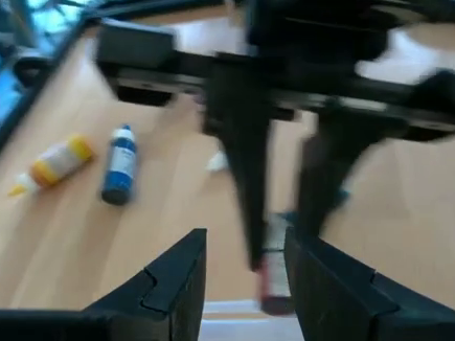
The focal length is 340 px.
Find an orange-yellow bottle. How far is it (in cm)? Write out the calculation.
Pixel: (66, 157)
Opposite edges: (11, 195), (87, 141)
Span in pixels = √((87 - 11)² + (195 - 141)²) = 93 px
Actual span ≈ 11.6 cm
Depth = focal length · actual span / span in pixels = 340 · 11.6 / 93 = 42.4 cm
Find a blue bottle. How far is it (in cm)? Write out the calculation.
Pixel: (119, 176)
Opposite edges: (108, 163), (135, 167)
Span in pixels = √((135 - 108)² + (167 - 163)²) = 27 px
Actual span ≈ 3.2 cm
Depth = focal length · actual span / span in pixels = 340 · 3.2 / 27 = 40.3 cm
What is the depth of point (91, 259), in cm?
35.6
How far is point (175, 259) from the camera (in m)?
0.080
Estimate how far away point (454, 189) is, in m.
0.305
